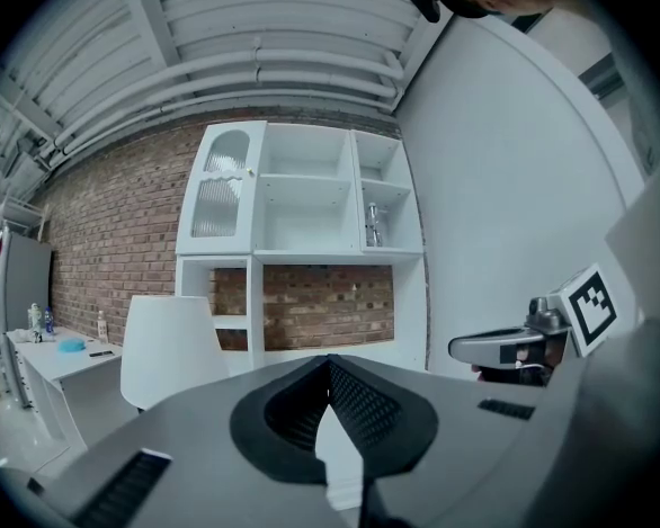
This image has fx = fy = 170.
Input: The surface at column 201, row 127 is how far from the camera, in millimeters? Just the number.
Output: 869
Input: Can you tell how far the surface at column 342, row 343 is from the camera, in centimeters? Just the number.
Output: 86.5
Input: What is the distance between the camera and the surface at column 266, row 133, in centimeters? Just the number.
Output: 64.6
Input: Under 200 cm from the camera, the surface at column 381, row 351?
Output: yep
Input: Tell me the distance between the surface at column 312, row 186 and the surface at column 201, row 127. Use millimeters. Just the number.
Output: 1125
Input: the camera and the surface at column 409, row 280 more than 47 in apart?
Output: nope
